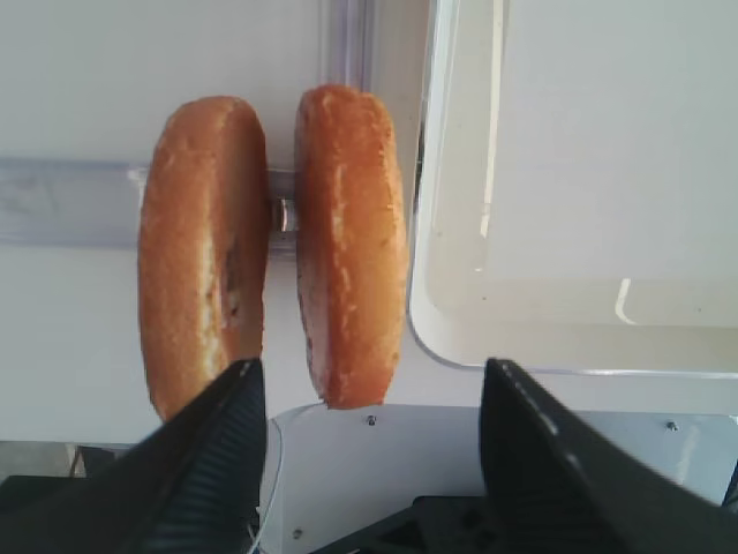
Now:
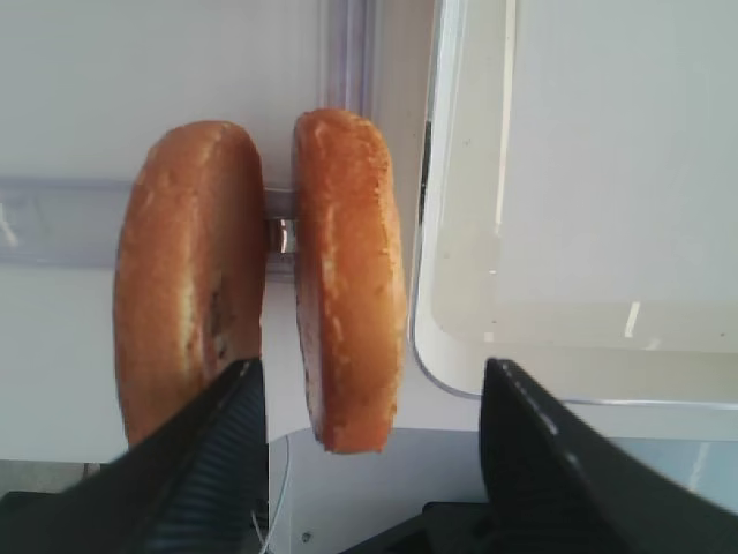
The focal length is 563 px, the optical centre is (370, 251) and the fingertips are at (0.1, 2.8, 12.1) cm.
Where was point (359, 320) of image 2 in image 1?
[365, 271]
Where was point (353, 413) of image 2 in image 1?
[358, 361]
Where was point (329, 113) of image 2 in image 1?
[334, 87]
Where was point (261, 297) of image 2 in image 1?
[263, 273]
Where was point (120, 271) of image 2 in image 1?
[145, 226]
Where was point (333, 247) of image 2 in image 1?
[341, 204]
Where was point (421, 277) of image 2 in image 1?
[416, 258]
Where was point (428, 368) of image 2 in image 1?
[423, 341]
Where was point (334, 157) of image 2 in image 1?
[341, 124]
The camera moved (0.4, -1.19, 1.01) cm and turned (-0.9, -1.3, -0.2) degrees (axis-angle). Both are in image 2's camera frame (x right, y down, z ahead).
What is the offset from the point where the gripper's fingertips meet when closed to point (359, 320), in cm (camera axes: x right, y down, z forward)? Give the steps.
In image 1: (365, 271)
Lens distortion: small
With the camera's turn undone = (365, 271) rotated by (0.9, 1.3, 0.2) degrees = (378, 262)
Shift in y = 262 − 320 = -58 px
Pixels from centre = 262 − 251 = 11 px
Depth = (focal length × move down − pixels from centre × move ahead) ÷ shift = (563 × (-1.19) − 11 × 1.01) ÷ (-58) = (-669.97 − 11.11) ÷ (-58) = -681.08 ÷ (-58) = 11.7 cm
Right of the camera = (x − centre x) × depth ÷ focal length = (359 − 370) × 11.7 ÷ 563 = -0.2 cm
Down from the camera = (y − centre y) × depth ÷ focal length = (320 − 251) × 11.7 ÷ 563 = 1.4 cm
From the fingertips = (right, down, depth) − fingertips = (-0.2, 1.4, 11.7) − (0.1, 2.8, 12.1) = (-0.3, -1.4, -0.4) cm
Is that point where the fingertips would close? maybe
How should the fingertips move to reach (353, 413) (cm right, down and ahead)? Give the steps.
In image 1: (358, 361)
Lens distortion: small
With the camera's turn undone = (358, 361) rotated by (0.9, 1.3, 0.2) degrees = (370, 352)
Shift in y = 352 − 413 = -61 px
Pixels from centre = 352 − 251 = 101 px
Depth = (focal length × move down − pixels from centre × move ahead) ÷ shift = (563 × (-1.19) − 101 × 1.01) ÷ (-61) = (-669.97 − 102.01) ÷ (-61) = -771.98 ÷ (-61) = 12.7 cm
Right of the camera = (x − centre x) × depth ÷ focal length = (353 − 370) × 12.7 ÷ 563 = -0.4 cm
Down from the camera = (y − centre y) × depth ÷ focal length = (413 − 251) × 12.7 ÷ 563 = 3.7 cm
From the fingertips = (right, down, depth) − fingertips = (-0.4, 3.7, 12.7) − (0.1, 2.8, 12.1) = (-0.5, 0.9, 0.6) cm
Is that point where the fingertips would close? maybe
